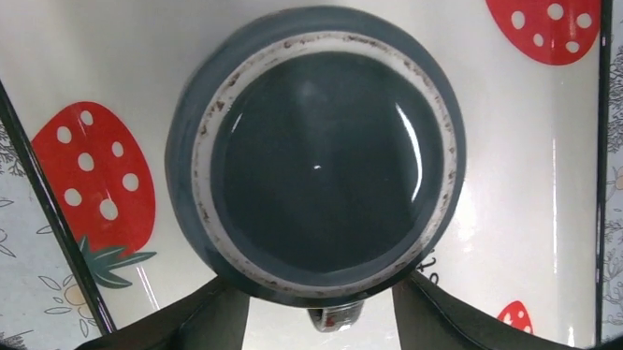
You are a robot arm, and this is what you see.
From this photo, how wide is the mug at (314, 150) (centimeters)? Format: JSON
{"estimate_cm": 8.0}
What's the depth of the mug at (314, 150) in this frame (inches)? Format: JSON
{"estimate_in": 4.0}
